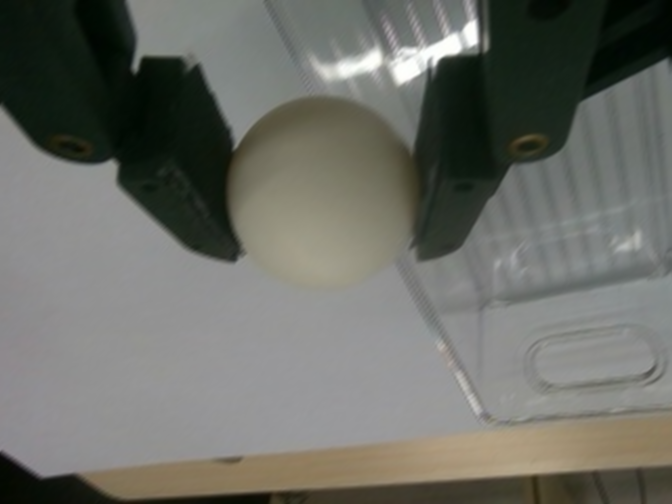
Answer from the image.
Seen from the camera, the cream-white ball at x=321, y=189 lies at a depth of 7 cm.
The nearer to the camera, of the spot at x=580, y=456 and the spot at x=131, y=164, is the spot at x=131, y=164.
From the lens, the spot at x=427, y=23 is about 17 cm away.
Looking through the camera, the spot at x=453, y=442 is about 37 cm away.
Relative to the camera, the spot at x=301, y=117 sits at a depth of 8 cm.
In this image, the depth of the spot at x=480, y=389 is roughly 19 cm.
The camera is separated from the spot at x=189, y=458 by 45 cm.
